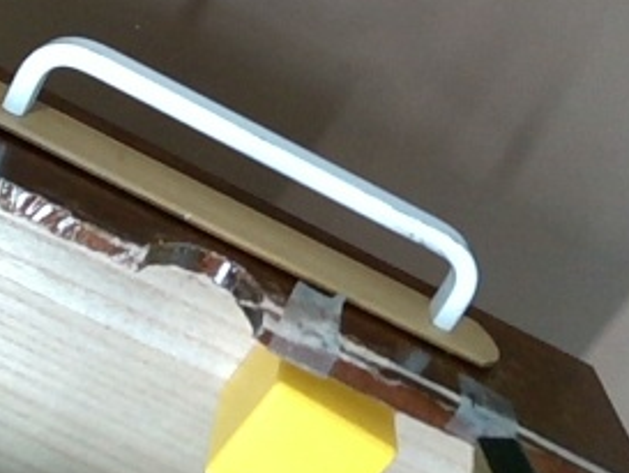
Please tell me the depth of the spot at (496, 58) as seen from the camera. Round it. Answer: Somewhere near 41 cm.
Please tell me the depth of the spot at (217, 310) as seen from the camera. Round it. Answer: Somewhere near 34 cm.
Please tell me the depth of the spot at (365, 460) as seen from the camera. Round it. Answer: Somewhere near 31 cm.
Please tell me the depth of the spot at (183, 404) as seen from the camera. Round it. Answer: Somewhere near 36 cm.
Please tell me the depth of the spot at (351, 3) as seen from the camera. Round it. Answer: Somewhere near 40 cm.
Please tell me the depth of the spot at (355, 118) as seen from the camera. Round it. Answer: Somewhere near 43 cm.
